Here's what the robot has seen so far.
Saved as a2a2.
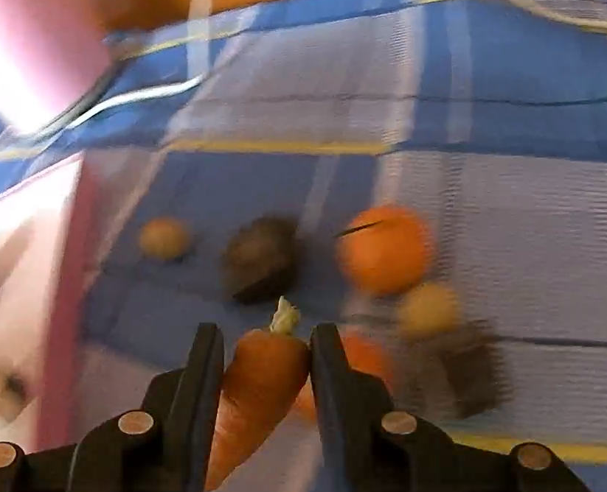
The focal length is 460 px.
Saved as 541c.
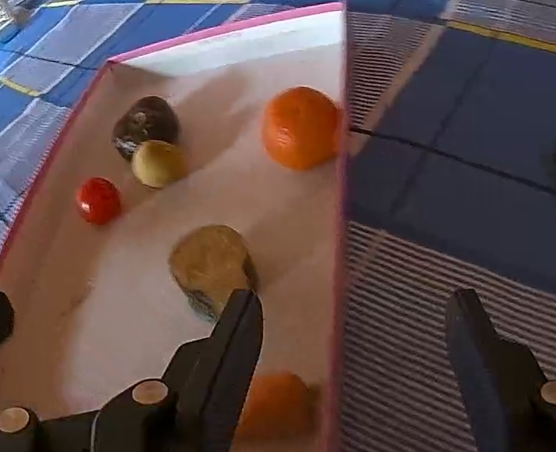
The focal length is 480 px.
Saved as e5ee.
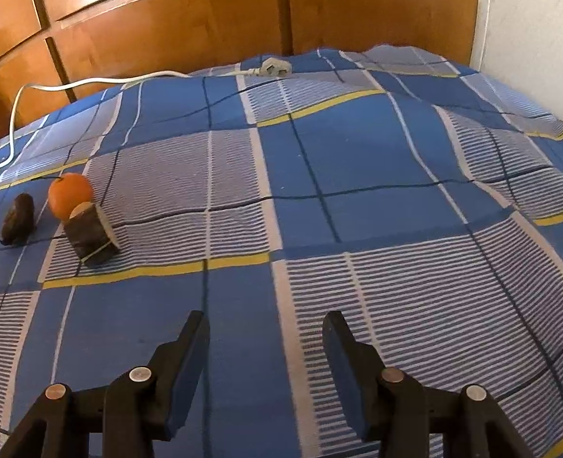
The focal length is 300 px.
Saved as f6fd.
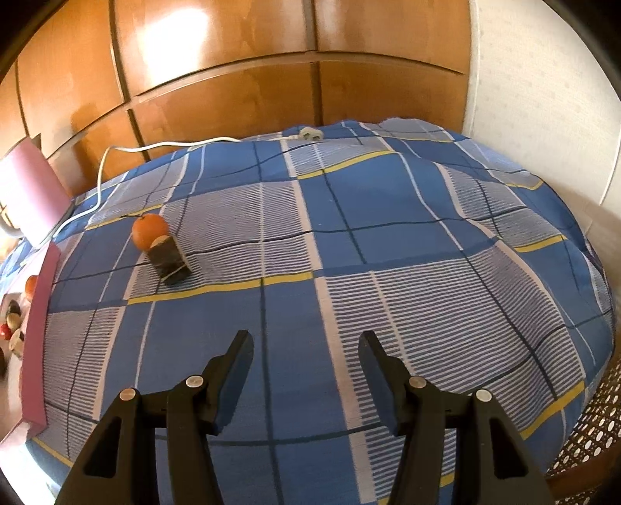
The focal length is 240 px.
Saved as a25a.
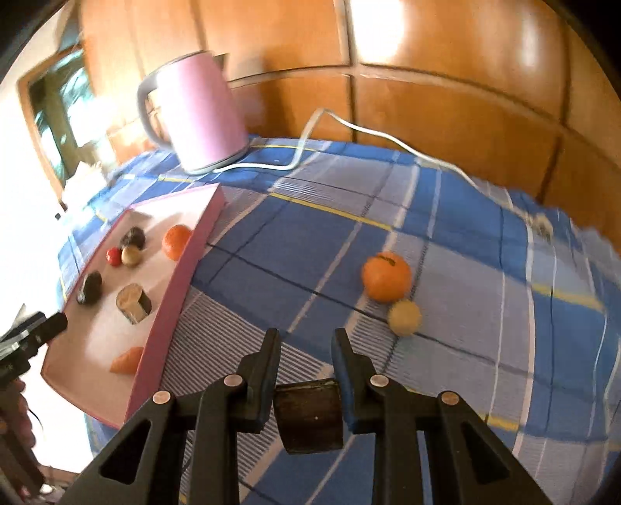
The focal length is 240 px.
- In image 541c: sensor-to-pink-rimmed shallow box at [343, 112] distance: 21 centimeters
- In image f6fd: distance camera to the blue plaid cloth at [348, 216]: 22 centimeters
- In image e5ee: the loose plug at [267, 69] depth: 33 centimeters
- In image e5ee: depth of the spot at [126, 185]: 22 centimeters
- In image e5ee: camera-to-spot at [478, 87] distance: 34 centimeters
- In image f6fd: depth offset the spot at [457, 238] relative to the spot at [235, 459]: 10 centimeters
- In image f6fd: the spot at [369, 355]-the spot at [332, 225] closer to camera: the spot at [369, 355]
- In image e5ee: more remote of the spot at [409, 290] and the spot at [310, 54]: the spot at [310, 54]
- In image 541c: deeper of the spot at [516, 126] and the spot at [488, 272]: the spot at [516, 126]
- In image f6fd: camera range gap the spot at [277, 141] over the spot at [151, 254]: 14 centimeters
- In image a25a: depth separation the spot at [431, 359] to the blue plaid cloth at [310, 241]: 9 centimeters
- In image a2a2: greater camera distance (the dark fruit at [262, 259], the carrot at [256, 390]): the dark fruit
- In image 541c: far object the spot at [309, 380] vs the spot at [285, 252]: the spot at [285, 252]
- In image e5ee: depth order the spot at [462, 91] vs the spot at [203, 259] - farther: the spot at [462, 91]
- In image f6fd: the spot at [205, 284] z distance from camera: 18 centimeters
